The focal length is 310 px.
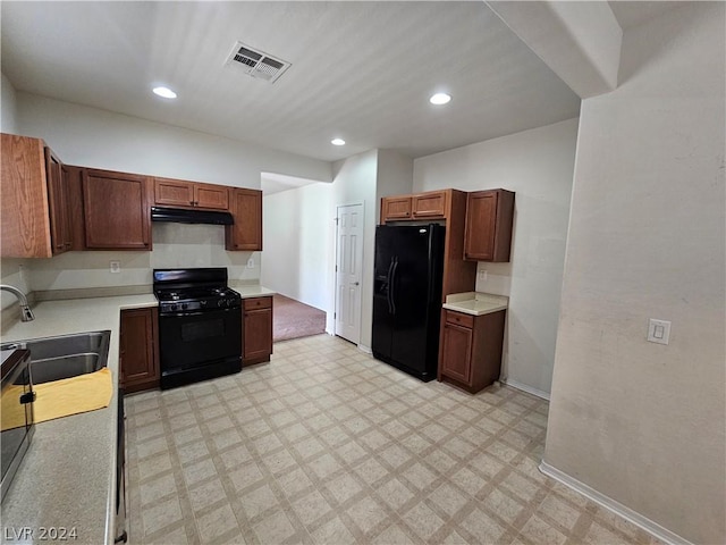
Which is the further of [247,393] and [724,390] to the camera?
[247,393]

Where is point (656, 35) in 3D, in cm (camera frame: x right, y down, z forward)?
(154, -125, 163)

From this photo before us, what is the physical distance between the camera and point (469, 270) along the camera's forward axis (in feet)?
11.8

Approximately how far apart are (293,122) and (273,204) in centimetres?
488

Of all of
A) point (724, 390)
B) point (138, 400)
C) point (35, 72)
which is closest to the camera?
point (724, 390)

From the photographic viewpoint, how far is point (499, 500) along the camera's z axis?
191 cm

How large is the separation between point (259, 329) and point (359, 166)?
2.50 m

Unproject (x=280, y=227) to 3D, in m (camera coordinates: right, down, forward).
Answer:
(-2.01, -1.09, 7.57)

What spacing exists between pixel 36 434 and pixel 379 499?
5.54 ft

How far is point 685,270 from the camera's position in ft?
5.21

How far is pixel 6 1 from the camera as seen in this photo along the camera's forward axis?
1.59m

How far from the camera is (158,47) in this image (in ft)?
6.47

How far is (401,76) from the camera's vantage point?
7.25 ft

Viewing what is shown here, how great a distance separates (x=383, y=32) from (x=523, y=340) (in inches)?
120

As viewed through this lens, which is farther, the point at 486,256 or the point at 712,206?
the point at 486,256

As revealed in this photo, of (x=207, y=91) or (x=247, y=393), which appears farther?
(x=247, y=393)

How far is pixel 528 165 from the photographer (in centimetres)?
320

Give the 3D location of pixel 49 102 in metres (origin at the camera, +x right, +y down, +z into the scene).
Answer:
(-2.81, -1.52, 2.78)

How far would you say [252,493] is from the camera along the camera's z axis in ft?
6.25

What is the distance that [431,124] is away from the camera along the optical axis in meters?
3.09

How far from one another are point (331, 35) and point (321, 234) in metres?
4.39

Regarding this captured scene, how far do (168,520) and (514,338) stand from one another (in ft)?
10.7

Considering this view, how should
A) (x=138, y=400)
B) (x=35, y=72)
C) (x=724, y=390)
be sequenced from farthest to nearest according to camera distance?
(x=138, y=400), (x=35, y=72), (x=724, y=390)
